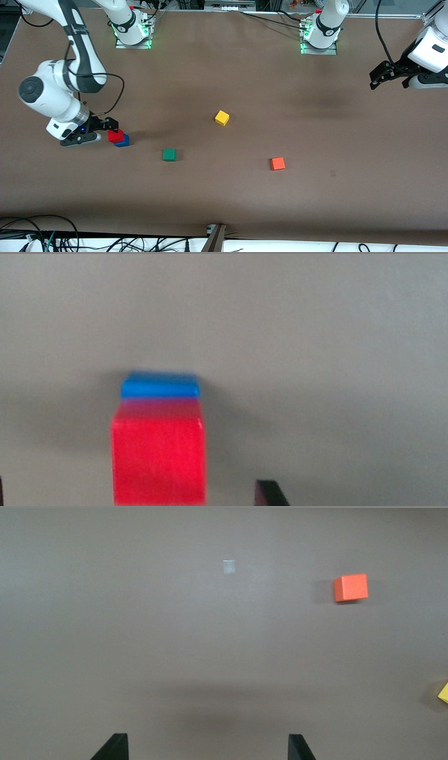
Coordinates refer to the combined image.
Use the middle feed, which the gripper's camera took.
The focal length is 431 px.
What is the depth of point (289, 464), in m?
0.321
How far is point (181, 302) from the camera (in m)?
0.313
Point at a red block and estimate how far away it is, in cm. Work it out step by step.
Position in the image: (159, 455)
Edges: (112, 453), (204, 453)
Size in the image = 204 − 112 = 92 px
Physical size ≈ 4.6 cm
Distance = focal length × physical size / size in the image = 431 × 4.6 / 92 = 21.6 cm
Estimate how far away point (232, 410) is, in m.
0.319
